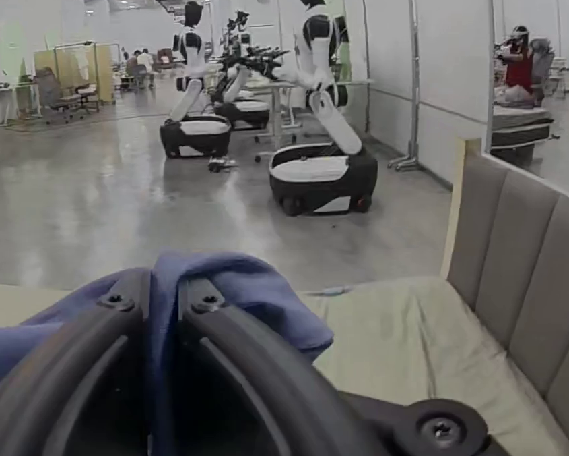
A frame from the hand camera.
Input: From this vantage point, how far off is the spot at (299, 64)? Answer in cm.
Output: Roughly 229.2 centimeters
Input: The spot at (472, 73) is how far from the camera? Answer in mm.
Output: Roughly 2290 millimeters
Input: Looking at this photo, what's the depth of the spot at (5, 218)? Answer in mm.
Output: Roughly 2343 millimeters
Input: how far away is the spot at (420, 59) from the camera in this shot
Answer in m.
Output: Roughly 2.902 meters
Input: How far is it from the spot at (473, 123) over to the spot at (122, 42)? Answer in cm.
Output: Roughly 692.9 centimeters
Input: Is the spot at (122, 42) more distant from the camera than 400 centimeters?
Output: Yes
